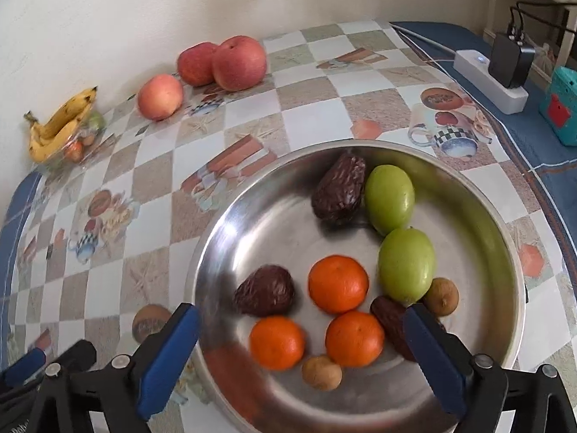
> Fingers open to 5.8 cm. Is the wrinkled date at (336, 199) too wide for them?
[A] No [B] Yes
A
> left or right: which way must the metal bowl at (384, 417) shift to be centred horizontally in the frame?
[A] left [B] right
A
> Could you work out how the green fruit at (388, 191) must move to reach the orange at (338, 282), in terms of the camera's left/right, up/down and forward/back?
[A] 3.9 cm to the left; 5.9 cm down; 1.9 cm back [B] 3.9 cm to the right; 5.9 cm up; 1.9 cm back [C] 3.9 cm to the right; 5.9 cm down; 1.9 cm back [D] 3.9 cm to the left; 5.9 cm up; 1.9 cm back
A
